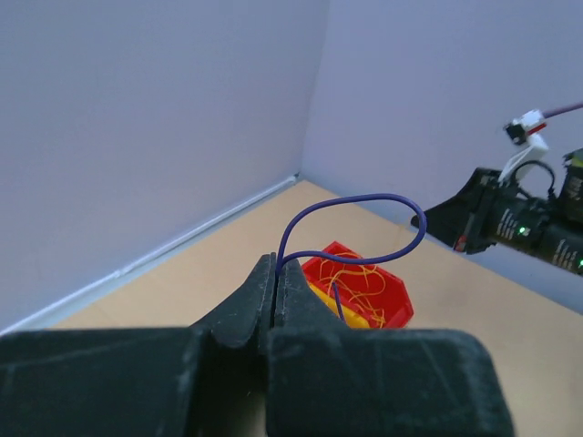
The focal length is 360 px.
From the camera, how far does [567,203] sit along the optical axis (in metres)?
0.328

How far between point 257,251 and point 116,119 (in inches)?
13.75

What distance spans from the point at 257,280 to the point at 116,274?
23.51 inches

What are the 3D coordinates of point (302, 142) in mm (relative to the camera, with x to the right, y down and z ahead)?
(24, -219, 963)

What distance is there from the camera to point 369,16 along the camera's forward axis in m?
0.738

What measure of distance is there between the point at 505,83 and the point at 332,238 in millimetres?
446

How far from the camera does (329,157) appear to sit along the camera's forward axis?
37.11 inches

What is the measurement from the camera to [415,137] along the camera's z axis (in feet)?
2.591

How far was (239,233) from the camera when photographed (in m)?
0.757

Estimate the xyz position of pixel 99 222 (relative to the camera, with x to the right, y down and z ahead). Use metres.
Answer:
(-0.304, -0.002, 0.553)

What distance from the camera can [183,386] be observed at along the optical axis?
0.034m

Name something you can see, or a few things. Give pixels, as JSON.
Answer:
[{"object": "pinched cable", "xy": [364, 199]}]

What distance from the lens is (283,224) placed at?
0.807 m

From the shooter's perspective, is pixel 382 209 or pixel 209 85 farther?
pixel 382 209

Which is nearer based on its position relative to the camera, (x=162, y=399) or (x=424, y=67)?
(x=162, y=399)

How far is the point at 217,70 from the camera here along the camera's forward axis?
602mm

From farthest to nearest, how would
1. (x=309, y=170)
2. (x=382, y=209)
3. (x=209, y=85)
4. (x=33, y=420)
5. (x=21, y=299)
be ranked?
(x=309, y=170) > (x=382, y=209) > (x=209, y=85) > (x=21, y=299) > (x=33, y=420)

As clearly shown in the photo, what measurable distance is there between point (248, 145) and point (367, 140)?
0.291 meters
